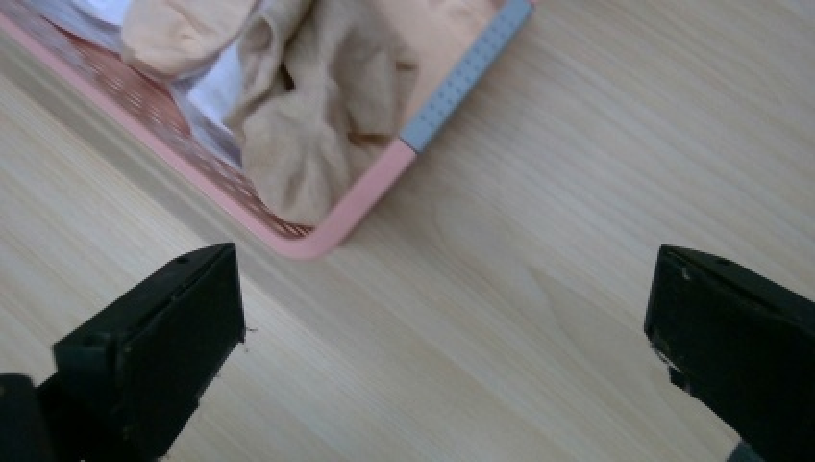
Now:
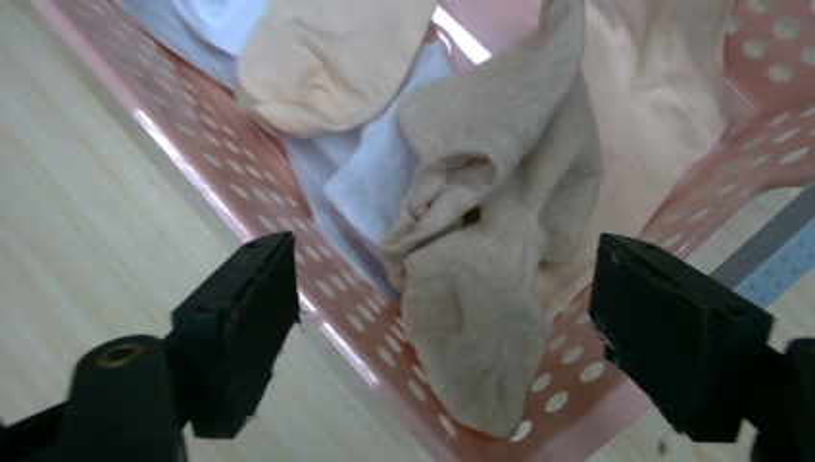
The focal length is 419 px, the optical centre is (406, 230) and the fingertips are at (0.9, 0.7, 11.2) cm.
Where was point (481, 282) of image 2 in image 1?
[292, 122]
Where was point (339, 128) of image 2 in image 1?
[197, 56]
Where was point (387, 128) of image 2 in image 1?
[234, 51]
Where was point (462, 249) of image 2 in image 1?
[280, 106]
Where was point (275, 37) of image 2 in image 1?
[147, 3]
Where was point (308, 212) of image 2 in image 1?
[188, 129]
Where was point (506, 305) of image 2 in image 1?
[308, 130]
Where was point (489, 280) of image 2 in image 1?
[297, 119]
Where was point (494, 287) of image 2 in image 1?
[301, 122]
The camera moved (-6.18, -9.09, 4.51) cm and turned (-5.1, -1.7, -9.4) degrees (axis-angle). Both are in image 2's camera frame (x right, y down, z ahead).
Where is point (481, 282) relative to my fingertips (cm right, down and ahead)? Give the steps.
Match in image 1: (292, 122)
Lens distortion: small
With the camera's turn undone = (292, 122) rotated by (5.1, 1.7, 9.4) degrees = (325, 65)
Shift in y = 65 − 282 = -217 px
Pixels from centre = 65 − 230 = -165 px
Depth = (focal length × move down − pixels from centre × move ahead) ÷ shift = (419 × (-9.09) − (-165) × 4.51) ÷ (-217) = (-3808.71 − (-744.15)) ÷ (-217) = -3064.56 ÷ (-217) = 14.1 cm
Right of the camera = (x − centre x) × depth ÷ focal length = (481 − 406) × 14.1 ÷ 419 = 2.5 cm
Down from the camera = (y − centre y) × depth ÷ focal length = (282 − 230) × 14.1 ÷ 419 = 1.7 cm
From the fingertips = (right, down, depth) − fingertips = (2.5, 1.7, 14.1) − (0.9, 0.7, 11.2) = (1.6, 1.0, 2.9) cm
Is that point where the fingertips would close? no
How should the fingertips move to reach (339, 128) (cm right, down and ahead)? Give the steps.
Match in image 1: (197, 56)
Lens distortion: small
With the camera's turn undone = (197, 56) rotated by (5.1, 1.7, 9.4) degrees = (238, -19)
Shift in y = -19 − 128 = -147 px
Pixels from centre = -19 − 230 = -249 px
Depth = (focal length × move down − pixels from centre × move ahead) ÷ shift = (419 × (-9.09) − (-249) × 4.51) ÷ (-147) = (-3808.71 − (-1122.99)) ÷ (-147) = -2685.72 ÷ (-147) = 18.3 cm
Right of the camera = (x − centre x) × depth ÷ focal length = (339 − 406) × 18.3 ÷ 419 = -2.9 cm
Down from the camera = (y − centre y) × depth ÷ focal length = (128 − 230) × 18.3 ÷ 419 = -4.5 cm
From the fingertips = (right, down, depth) − fingertips = (-2.9, -4.5, 18.3) − (0.9, 0.7, 11.2) = (-3.8, -5.2, 7.1) cm
Is that point where the fingertips would close? no
